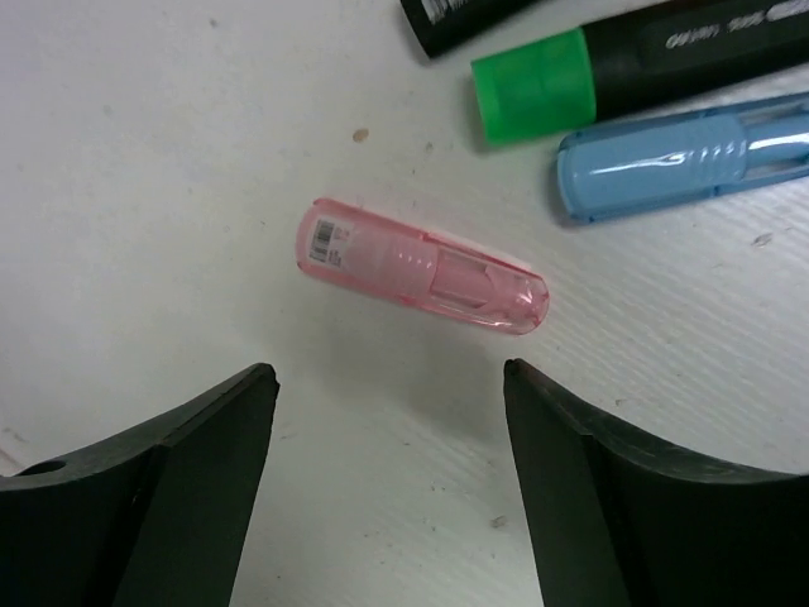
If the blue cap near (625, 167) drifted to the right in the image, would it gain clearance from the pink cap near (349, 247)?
yes
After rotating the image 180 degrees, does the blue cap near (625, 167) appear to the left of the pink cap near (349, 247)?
yes
